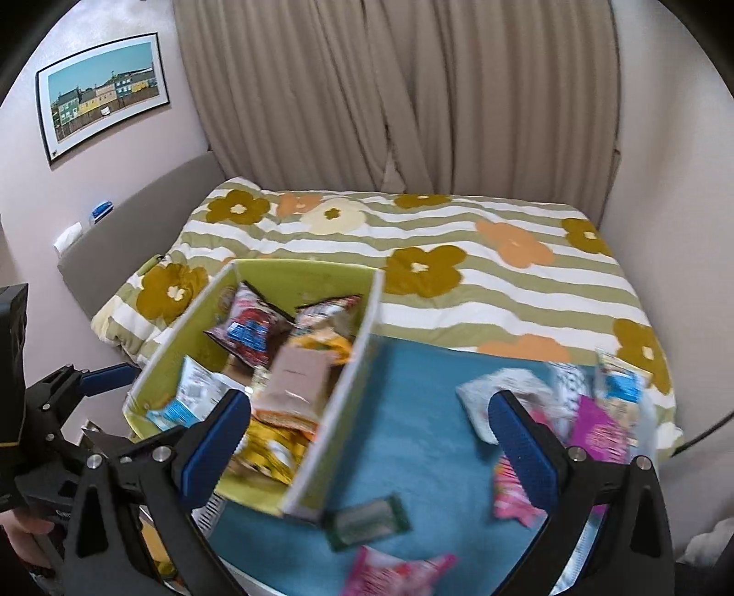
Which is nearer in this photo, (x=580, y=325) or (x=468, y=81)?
(x=580, y=325)

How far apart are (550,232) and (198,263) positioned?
4.550ft

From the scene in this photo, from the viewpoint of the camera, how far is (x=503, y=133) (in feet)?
3.407

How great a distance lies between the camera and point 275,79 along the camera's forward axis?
100.6cm

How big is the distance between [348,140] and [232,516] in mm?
1499

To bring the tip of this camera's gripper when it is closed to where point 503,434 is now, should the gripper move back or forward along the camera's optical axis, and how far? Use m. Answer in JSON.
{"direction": "back", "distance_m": 0.038}

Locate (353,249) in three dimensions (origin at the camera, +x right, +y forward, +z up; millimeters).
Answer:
(-48, 972, 223)

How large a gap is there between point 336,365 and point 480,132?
131.6cm

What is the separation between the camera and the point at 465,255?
810 millimetres

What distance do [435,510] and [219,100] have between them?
6.098 feet

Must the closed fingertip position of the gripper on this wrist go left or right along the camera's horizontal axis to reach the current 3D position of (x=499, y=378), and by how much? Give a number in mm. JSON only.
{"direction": "right", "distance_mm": 151}

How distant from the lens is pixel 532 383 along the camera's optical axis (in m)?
0.273

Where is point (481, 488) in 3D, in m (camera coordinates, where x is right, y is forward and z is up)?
(0.134, 0.264, -0.206)

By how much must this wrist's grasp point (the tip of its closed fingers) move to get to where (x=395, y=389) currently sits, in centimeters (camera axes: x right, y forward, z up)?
(3.8, 25.0, -6.9)

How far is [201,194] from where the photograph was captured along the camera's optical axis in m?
1.227

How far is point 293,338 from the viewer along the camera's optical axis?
0.369m

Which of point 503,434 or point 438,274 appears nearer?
point 503,434

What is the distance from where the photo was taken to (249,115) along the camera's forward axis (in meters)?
1.152

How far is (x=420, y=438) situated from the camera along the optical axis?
32.4 centimetres

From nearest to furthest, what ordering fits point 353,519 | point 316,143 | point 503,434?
point 503,434, point 353,519, point 316,143

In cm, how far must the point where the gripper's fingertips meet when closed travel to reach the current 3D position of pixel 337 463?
22.2

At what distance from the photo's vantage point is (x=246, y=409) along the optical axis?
10.1cm

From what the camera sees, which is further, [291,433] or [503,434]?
[291,433]

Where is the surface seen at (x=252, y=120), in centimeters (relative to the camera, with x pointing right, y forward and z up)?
(-62.9, 118.1, 105.1)

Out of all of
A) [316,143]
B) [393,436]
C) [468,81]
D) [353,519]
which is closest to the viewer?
[353,519]

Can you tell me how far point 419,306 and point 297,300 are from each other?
376 mm

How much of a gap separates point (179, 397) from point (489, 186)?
59.99 inches
